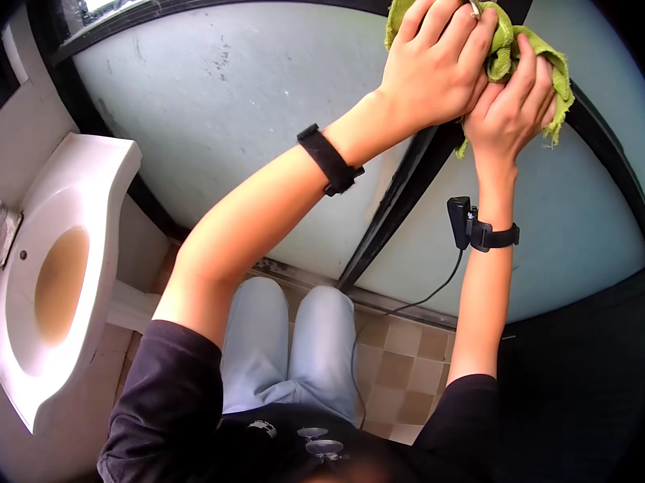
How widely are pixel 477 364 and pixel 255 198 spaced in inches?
12.82

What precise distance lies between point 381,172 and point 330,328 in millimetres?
397

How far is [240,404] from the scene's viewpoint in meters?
0.440

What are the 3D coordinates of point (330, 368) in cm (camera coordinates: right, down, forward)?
(2.3, 30.6, 54.3)

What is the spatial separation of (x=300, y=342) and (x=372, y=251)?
0.299 m

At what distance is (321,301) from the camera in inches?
25.28

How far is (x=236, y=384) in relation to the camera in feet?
1.516

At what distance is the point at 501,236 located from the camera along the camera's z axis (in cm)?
23.3

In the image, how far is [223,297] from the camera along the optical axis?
22.3cm

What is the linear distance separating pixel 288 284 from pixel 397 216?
0.630m

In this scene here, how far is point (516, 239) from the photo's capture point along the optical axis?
0.227 metres

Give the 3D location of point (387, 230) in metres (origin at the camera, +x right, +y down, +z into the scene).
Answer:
(0.119, -0.021, 0.446)

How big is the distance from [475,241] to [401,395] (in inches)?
34.58

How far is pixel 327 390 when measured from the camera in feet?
1.674

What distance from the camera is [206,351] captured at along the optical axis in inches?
7.46

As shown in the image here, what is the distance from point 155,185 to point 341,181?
0.707 meters

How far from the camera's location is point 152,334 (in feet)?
0.568

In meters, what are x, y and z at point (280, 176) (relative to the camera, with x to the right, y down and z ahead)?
(-0.038, -0.060, 0.217)
